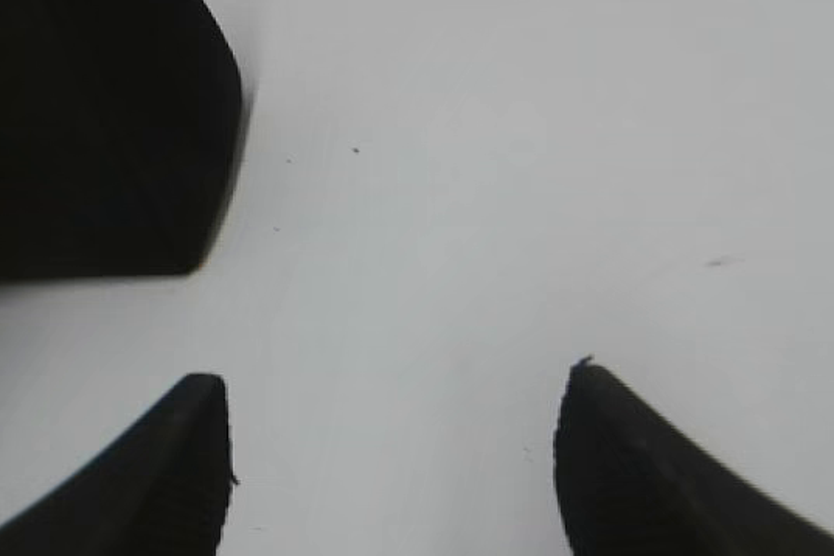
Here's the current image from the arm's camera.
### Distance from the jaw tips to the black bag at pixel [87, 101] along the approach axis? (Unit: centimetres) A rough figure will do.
24 centimetres

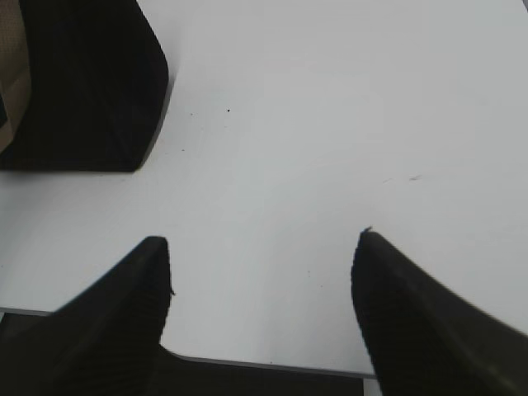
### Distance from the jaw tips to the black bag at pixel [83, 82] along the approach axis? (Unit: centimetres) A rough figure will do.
24 centimetres

